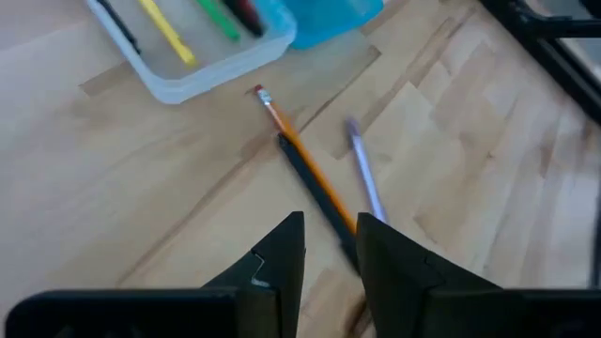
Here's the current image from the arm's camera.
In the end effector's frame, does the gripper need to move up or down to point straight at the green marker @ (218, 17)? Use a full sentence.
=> In the tool frame, the vertical direction toward the green marker @ (218, 17) is up.
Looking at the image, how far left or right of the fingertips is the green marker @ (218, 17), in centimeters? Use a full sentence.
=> The side-to-side move that centers the gripper on the green marker @ (218, 17) is 8.8 centimeters to the left.
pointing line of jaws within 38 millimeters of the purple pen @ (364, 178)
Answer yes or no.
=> No
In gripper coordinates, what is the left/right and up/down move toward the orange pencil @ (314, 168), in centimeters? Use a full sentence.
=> Aligning the claw with the orange pencil @ (314, 168) in the gripper's own frame takes 0.1 centimeters to the left and 3.3 centimeters down.
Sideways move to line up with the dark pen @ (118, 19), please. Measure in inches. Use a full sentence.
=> The off-center distance of the dark pen @ (118, 19) from the gripper centerline is 6.3 inches to the left.
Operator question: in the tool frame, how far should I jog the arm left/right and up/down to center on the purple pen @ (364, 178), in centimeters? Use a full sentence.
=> To center the purple pen @ (364, 178) on the tool axis, the gripper moves 4.8 centimeters to the right and 5.0 centimeters down.
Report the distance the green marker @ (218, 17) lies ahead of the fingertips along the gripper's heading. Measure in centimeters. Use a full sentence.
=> To be level with the green marker @ (218, 17), the gripper must still advance 21.1 centimeters.
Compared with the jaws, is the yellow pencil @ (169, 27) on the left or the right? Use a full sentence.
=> With the gripper as reference, the yellow pencil @ (169, 27) sits to the left.
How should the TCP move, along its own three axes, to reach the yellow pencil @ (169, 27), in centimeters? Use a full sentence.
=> In the end effector's own frame, reaching the yellow pencil @ (169, 27) takes a move of 12.2 centimeters to the left, 8.3 centimeters up and 18.0 centimeters forward.
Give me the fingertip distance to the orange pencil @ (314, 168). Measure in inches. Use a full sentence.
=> The gap from the gripper tips to the orange pencil @ (314, 168) is around 6.2 inches.
